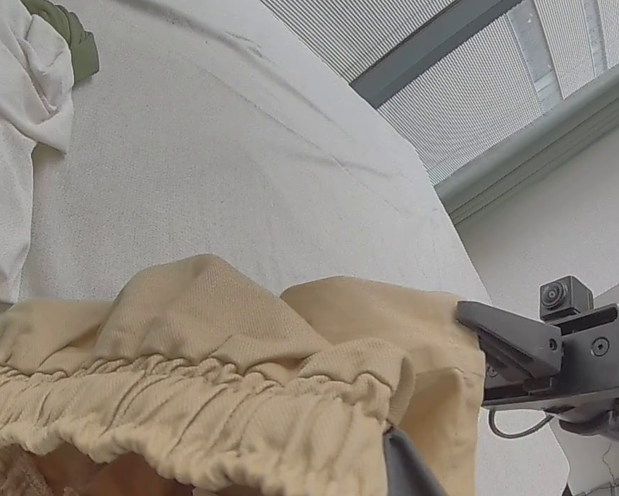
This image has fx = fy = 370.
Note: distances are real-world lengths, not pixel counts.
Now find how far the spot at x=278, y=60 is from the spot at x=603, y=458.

2.824 metres.

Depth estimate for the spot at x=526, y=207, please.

1.858 metres.

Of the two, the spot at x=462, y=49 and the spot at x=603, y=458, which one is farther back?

The spot at x=603, y=458.

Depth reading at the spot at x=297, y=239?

0.434 metres.

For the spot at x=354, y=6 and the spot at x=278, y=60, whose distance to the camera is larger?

The spot at x=354, y=6.

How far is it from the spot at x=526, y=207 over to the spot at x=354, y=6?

1.447 metres.

